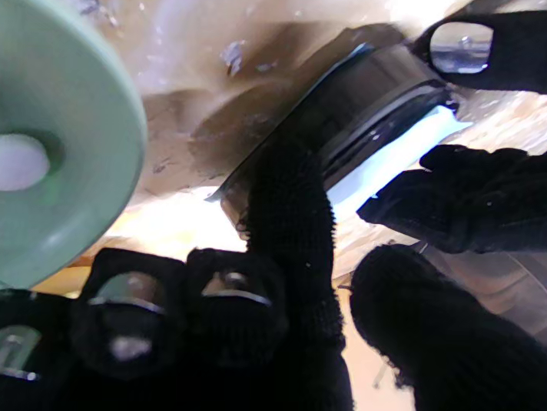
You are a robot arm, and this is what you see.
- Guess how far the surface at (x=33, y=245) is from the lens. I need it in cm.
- About 9.4 centimetres.
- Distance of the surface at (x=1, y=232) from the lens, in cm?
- 8.9 centimetres or so.
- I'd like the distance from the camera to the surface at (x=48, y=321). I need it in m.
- About 0.058 metres from the camera.
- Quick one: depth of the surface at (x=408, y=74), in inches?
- The depth is 4.5 inches.
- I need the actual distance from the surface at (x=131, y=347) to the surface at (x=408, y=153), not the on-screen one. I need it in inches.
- Estimated: 4.6 inches.
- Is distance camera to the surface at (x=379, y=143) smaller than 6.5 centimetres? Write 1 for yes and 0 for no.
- 0
